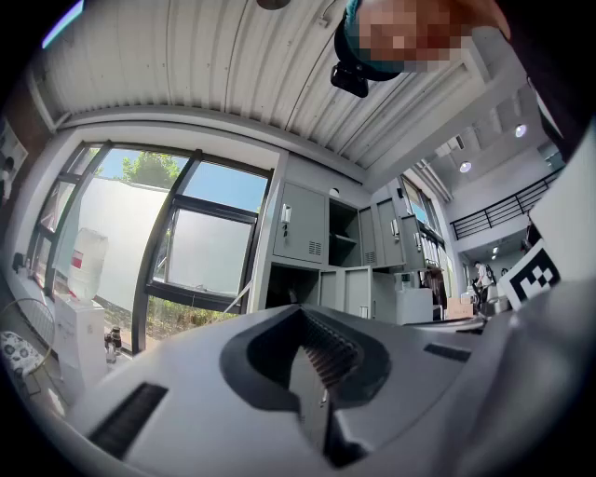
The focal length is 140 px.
Question: If I'm looking through this camera, how far away is the point at [201, 190], in centimetres? A rough figure will do. Answer in JSON.
Answer: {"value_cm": 129}

Question: What's the camera's distance to the point at [170, 196], in centimetres? A rough figure will do. Answer in JSON.
Answer: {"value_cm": 104}

Question: How far does the point at [184, 165] lie from the point of view of this shot, in centimetres? A rough figure will do. Answer in JSON.
Answer: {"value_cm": 116}

Question: From where this photo was taken, how far away is the point at [228, 119], in centimetres? A rough figure will do. Answer in JSON.
Answer: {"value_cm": 114}

Question: From the camera's point of view, which is nearer: the point at [208, 259] or the point at [242, 293]? Answer in JSON.
Answer: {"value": "point at [242, 293]"}

